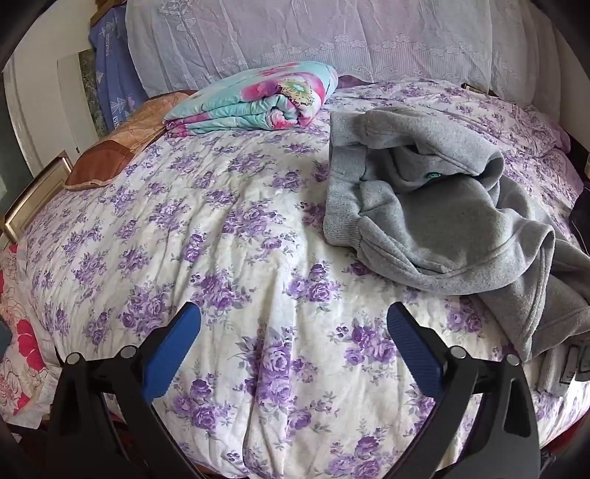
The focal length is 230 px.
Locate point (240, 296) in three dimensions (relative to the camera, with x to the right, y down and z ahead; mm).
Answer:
(-47, 49, 196)

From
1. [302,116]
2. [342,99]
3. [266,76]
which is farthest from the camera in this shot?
[342,99]

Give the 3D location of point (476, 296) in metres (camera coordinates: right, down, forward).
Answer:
(0.190, 0.057, 0.173)

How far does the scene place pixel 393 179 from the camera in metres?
0.255

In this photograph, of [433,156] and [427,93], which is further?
[427,93]

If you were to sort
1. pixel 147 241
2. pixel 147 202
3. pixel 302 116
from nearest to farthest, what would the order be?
1. pixel 147 241
2. pixel 147 202
3. pixel 302 116

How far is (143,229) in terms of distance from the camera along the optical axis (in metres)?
0.286

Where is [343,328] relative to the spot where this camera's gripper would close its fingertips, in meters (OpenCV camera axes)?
(0.043, 0.039, 0.049)

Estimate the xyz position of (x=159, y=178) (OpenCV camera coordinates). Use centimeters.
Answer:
(-27.0, -12.7, 38.7)

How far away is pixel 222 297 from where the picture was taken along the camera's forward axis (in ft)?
0.638

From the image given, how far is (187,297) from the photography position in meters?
0.196

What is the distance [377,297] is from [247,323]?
0.389 ft

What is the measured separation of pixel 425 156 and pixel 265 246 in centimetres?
19.3

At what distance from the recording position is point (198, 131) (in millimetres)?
528

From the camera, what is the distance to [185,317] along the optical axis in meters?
0.093

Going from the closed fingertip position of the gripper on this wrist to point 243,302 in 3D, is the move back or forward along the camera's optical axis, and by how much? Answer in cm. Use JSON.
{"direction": "forward", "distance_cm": 6.2}

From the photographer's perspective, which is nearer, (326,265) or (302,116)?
(326,265)

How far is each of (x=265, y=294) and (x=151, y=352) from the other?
0.136 m

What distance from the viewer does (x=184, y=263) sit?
230 mm

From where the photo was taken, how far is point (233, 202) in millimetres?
303

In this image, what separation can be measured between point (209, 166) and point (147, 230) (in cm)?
17.3

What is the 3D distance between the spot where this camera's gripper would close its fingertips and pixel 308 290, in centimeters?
7.9

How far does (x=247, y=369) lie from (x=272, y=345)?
0.030 m

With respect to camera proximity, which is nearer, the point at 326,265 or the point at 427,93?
the point at 326,265

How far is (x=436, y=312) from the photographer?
0.175 m

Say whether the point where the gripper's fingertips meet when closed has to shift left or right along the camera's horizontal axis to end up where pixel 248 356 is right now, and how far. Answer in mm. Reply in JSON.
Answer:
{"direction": "left", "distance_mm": 36}

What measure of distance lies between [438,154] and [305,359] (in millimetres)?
228
